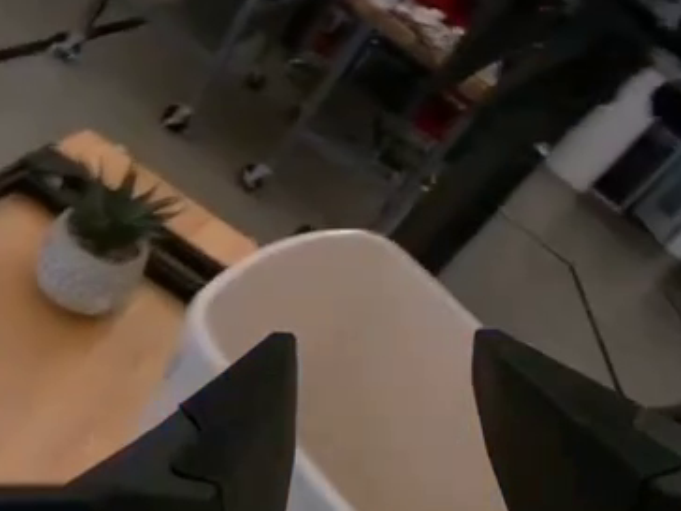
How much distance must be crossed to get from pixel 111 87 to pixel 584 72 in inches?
113.28

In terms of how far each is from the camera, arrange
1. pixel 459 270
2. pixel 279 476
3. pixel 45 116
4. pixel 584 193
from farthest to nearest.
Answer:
pixel 584 193 → pixel 459 270 → pixel 45 116 → pixel 279 476

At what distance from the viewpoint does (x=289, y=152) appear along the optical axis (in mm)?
3437

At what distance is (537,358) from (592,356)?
3.950 meters

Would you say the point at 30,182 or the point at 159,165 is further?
the point at 159,165

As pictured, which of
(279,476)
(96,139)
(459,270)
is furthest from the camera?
(459,270)

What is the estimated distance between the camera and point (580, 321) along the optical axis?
4.037 m

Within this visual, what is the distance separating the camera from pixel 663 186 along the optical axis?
598.9 centimetres

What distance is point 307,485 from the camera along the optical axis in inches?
7.46

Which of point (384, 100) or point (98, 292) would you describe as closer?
point (98, 292)

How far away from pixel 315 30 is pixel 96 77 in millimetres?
1608

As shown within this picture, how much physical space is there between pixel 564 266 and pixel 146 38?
3.398 meters

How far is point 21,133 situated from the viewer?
219.5cm

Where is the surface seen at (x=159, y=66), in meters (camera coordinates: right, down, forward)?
(-0.995, -1.040, 3.305)

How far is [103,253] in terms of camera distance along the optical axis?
21.41 inches

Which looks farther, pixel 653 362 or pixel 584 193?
pixel 584 193

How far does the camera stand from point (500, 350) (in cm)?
9.4

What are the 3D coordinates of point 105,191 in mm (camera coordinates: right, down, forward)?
(-223, -60, 572)

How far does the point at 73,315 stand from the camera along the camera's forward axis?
566 mm

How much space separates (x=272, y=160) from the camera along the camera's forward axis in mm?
3256

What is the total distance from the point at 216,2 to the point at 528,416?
4156 mm

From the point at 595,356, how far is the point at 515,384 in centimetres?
400.4

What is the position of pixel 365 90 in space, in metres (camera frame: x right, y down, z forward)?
(0.163, -1.075, 3.942)
